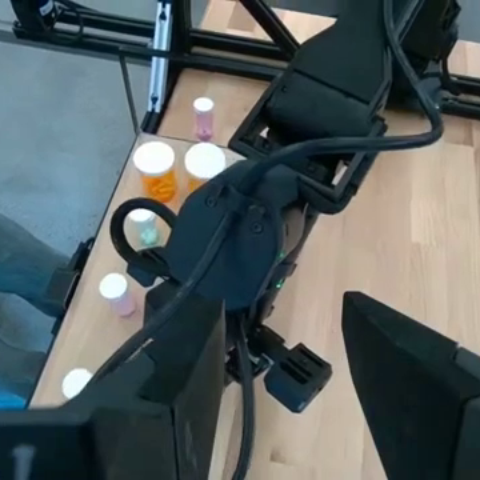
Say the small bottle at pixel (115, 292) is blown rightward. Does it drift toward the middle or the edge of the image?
the middle
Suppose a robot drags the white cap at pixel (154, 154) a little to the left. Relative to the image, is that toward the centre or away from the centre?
away from the centre
